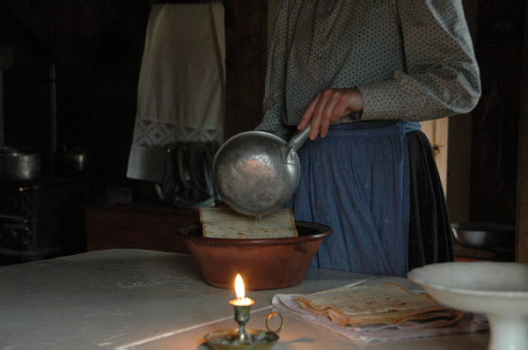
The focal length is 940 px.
lens-to-lit candle distance ... 1.6m
the metal ladle pan width, estimated ... 0.2m
depth at the metal ladle pan ... 2.0m
width of the blue skirt in scene ... 0.4m
